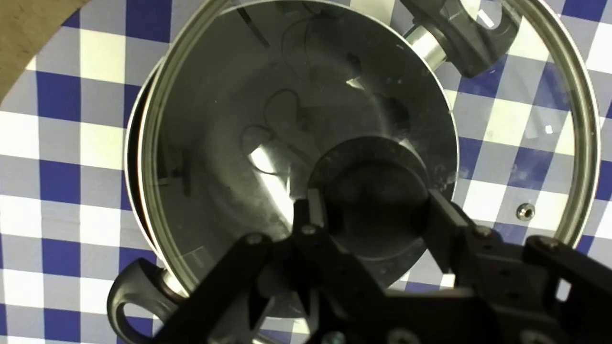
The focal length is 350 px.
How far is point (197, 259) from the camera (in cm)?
21.5
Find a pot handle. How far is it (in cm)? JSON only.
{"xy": [136, 288], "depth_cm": 27.9}
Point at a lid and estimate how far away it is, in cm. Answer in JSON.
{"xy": [296, 78], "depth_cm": 19.6}
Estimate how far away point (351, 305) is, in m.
0.09
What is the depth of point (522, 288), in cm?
9.1
